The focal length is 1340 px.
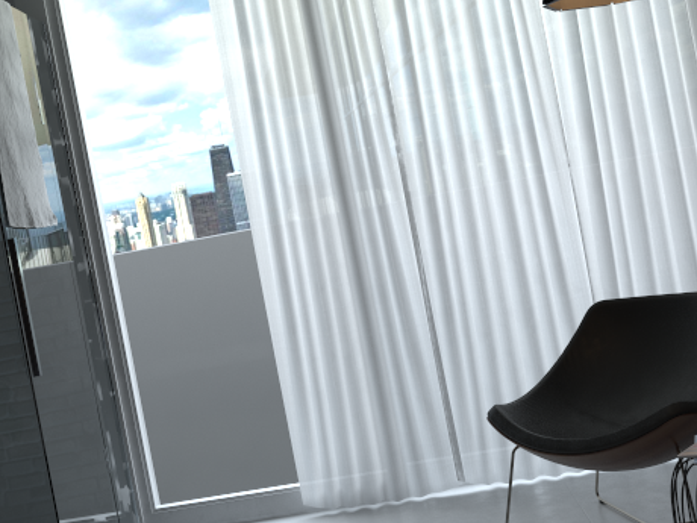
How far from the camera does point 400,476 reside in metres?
5.23

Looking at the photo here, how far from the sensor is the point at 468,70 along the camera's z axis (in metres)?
5.18

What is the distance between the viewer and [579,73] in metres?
5.10

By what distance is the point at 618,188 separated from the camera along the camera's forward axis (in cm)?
519

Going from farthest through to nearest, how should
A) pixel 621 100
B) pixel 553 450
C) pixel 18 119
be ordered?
pixel 621 100
pixel 18 119
pixel 553 450

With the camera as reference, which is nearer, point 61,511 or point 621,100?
point 61,511

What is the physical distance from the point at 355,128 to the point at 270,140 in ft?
1.09

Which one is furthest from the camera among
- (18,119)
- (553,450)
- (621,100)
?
(621,100)

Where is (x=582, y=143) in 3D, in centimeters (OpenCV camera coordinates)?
(87, -45, 518)

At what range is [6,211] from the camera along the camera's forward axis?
13.6 feet

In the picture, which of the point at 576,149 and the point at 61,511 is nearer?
the point at 61,511

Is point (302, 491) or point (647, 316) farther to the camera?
point (302, 491)

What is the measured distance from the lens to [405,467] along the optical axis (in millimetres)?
5255

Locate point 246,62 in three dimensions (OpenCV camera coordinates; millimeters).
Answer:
(-391, -758, 5097)

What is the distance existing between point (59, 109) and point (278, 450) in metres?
1.61

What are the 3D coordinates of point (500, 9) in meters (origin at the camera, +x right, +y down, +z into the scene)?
(0.57, -0.95, 5.15)

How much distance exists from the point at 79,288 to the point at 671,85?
2.34 m

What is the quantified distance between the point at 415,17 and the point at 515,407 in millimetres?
1581

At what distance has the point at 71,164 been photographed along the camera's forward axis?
5.23 metres

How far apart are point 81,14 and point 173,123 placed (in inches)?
22.7

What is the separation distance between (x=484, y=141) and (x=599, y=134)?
0.42 meters

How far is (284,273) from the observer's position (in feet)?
16.9

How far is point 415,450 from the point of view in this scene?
5216mm
